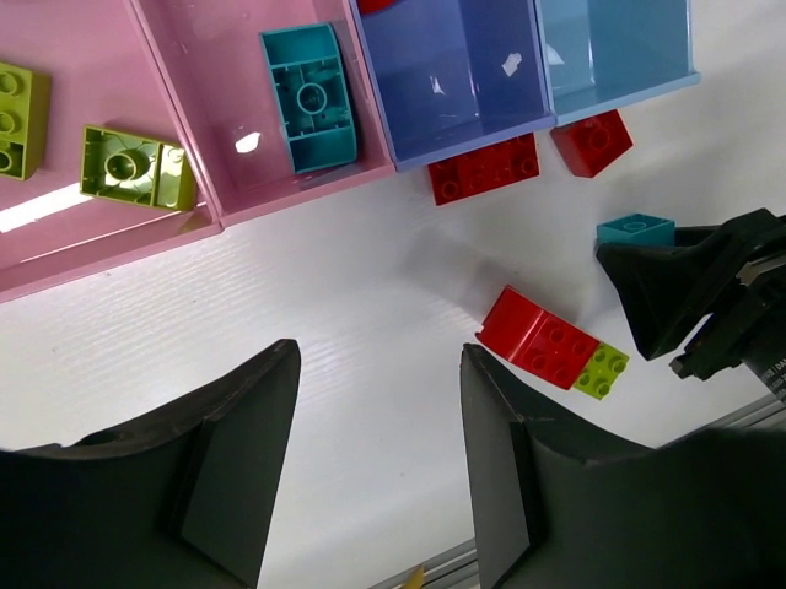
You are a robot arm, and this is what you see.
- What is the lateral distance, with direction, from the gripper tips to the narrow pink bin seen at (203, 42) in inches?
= left by 3.4
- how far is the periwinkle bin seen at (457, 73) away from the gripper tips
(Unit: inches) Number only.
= 7.3
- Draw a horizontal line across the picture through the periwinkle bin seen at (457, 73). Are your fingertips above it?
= no
